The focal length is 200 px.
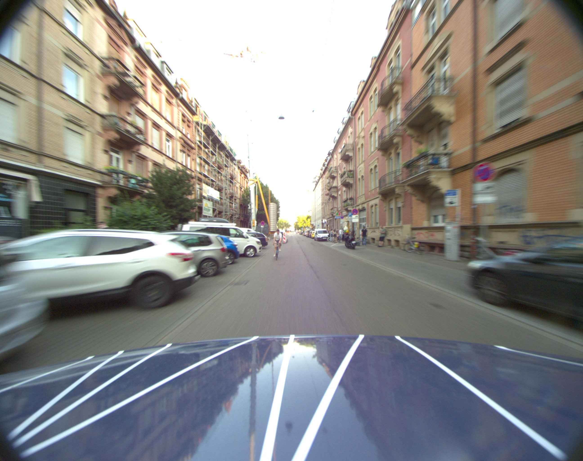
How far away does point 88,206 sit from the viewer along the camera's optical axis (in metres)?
12.3

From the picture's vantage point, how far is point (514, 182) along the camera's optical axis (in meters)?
7.28

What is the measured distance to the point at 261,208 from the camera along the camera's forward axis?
46.3m

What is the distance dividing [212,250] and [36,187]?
398 inches

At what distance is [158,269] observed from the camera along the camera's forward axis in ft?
13.5

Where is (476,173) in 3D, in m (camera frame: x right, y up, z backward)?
(5.66, 1.81, -6.29)

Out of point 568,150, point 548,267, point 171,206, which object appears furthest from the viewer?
point 171,206

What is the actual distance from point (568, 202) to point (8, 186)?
2183cm

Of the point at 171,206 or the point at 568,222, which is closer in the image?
the point at 568,222

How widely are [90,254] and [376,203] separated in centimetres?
1914

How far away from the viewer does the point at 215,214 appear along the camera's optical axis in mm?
31025

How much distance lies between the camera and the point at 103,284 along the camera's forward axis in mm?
3670

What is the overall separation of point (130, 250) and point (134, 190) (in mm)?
14010

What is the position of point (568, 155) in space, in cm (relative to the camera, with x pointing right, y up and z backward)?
(768, 215, -569)

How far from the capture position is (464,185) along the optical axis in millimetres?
9016

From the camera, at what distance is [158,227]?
524 inches

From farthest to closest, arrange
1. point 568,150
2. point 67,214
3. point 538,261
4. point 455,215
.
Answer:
point 67,214, point 455,215, point 568,150, point 538,261

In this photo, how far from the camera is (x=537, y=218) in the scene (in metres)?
6.42

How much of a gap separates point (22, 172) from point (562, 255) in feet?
58.1

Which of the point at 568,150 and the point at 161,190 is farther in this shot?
the point at 161,190

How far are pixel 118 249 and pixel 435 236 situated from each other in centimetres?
1298

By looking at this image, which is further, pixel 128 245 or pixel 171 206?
pixel 171 206

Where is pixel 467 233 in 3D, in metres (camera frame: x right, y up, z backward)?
(7.58, -0.04, -8.88)
